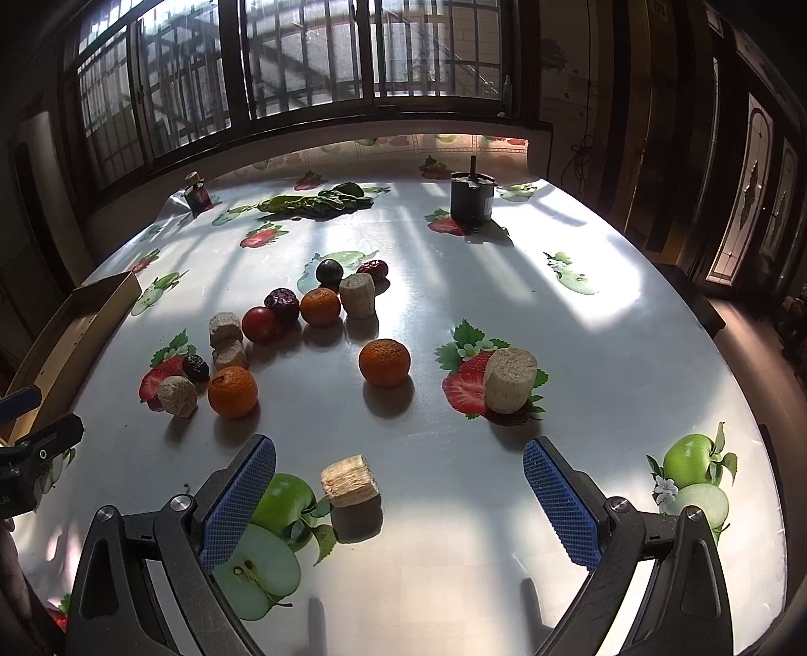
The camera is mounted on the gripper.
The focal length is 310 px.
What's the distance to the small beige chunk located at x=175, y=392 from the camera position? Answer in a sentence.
It's about 174 mm away.
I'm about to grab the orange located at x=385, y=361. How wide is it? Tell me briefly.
Close to 32 mm.
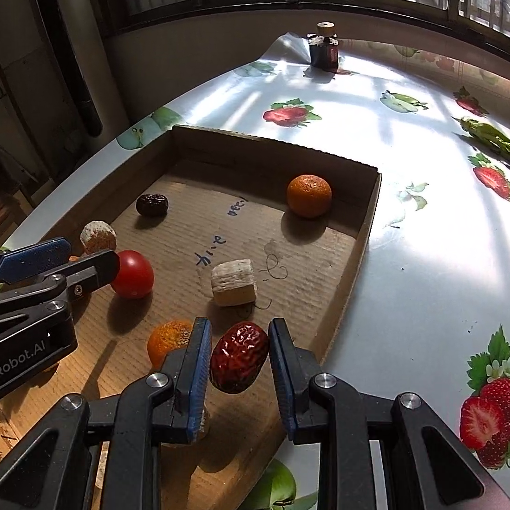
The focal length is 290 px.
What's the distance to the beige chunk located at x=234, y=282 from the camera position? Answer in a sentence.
It's about 155 mm away.
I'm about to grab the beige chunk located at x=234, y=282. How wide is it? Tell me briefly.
Close to 24 mm.
